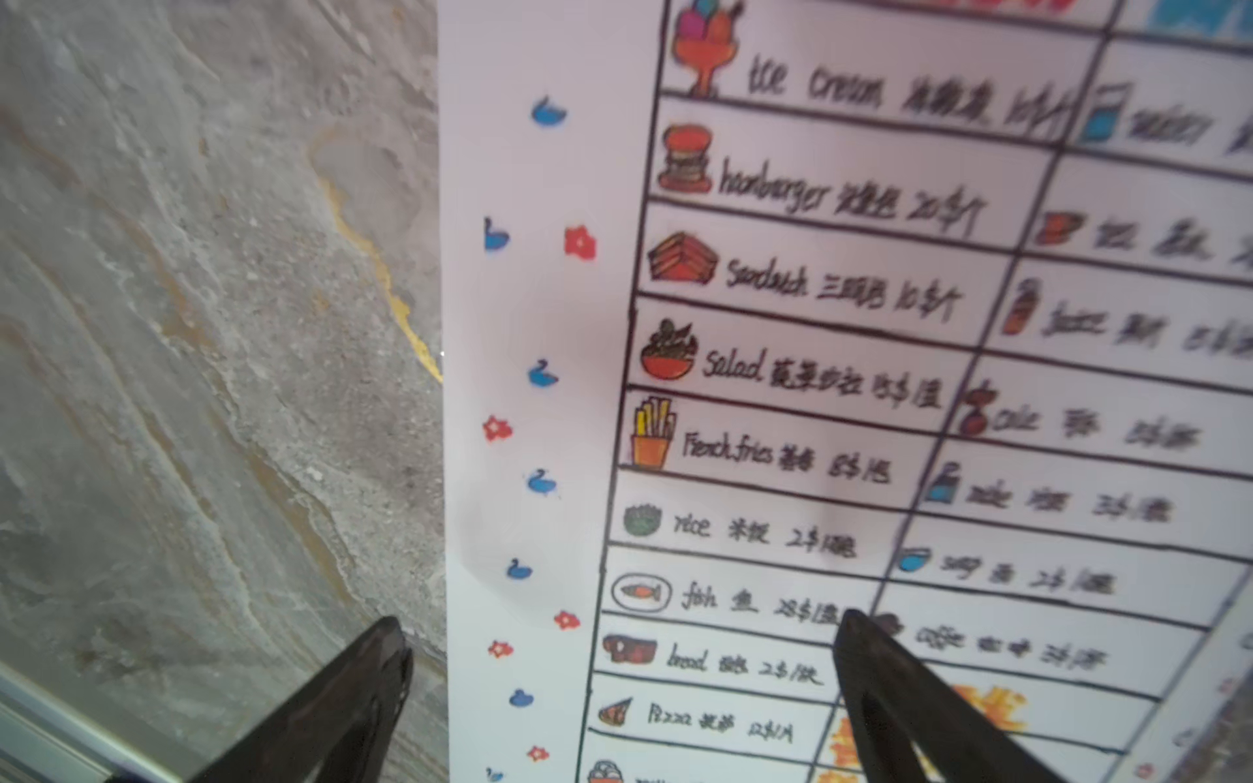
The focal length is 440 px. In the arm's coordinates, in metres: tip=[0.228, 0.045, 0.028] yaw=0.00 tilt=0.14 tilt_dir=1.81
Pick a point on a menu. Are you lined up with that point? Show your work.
Menu: at (850, 251)
Where the gripper would land: (624, 572)
Error right in the image ≈ 0.044 m
Error up in the image ≈ 0.074 m
Image right, in the arm's axes = (cos(yaw), sin(yaw)) = (cos(0.00), sin(0.00)) = (1.000, 0.000)
Image up, in the arm's axes = (-sin(yaw), cos(yaw)) = (0.000, 1.000)
Move = error right × image right + error up × image up = 0.044 × (1.000, 0.000) + 0.074 × (0.000, 1.000) = (0.044, 0.074) m
New position = tip + move = (0.228, 0.045) + (0.044, 0.074) = (0.272, 0.119) m
Length of the move = √(0.044² + 0.074²) = 0.086 m
Lined up (within 0.02 m)? 0.086 ≥ 0.02, so no
